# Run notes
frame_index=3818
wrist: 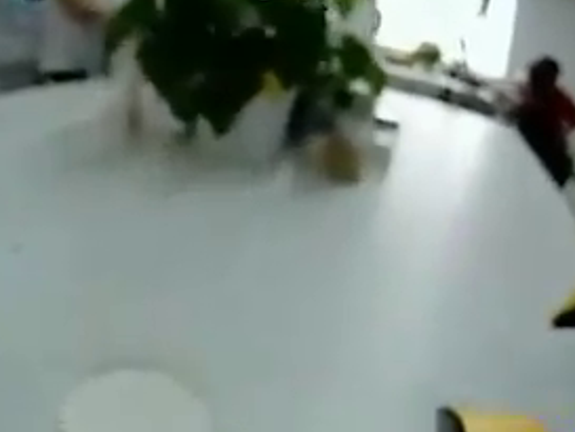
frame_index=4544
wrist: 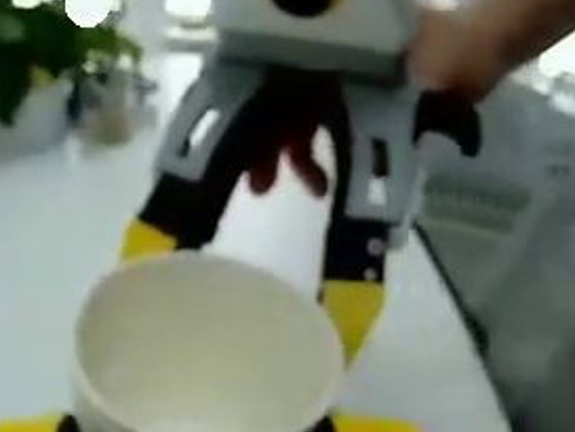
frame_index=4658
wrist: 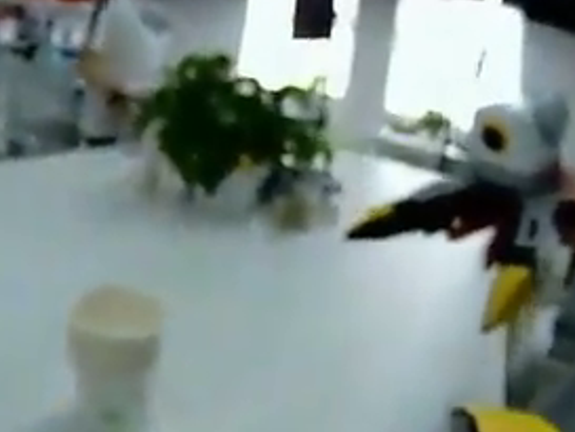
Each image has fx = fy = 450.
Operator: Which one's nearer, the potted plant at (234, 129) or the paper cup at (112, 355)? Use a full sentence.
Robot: Weighing the potted plant at (234, 129) against the paper cup at (112, 355) for camera distance, the nearer is the paper cup.
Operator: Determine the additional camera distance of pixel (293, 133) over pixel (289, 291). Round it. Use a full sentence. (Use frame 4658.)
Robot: The depth offset of pixel (293, 133) relative to pixel (289, 291) is 23 cm.
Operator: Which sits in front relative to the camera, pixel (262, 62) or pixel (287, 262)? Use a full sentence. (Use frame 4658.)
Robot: Comparing pixel (262, 62) with pixel (287, 262), the nearer to the camera is pixel (287, 262).
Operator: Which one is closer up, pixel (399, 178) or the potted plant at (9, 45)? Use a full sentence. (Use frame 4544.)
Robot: Between pixel (399, 178) and the potted plant at (9, 45), the one that comes first in depth is pixel (399, 178).
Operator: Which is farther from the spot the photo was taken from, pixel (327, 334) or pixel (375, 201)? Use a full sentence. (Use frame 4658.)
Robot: Of the two, pixel (327, 334) and pixel (375, 201), the farther is pixel (375, 201).
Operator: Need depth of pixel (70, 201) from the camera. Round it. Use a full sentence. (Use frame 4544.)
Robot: Looking through the camera, pixel (70, 201) is about 49 cm away.
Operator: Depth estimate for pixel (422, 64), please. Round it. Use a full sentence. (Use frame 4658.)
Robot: Pixel (422, 64) appears at a camera distance of 493 cm.
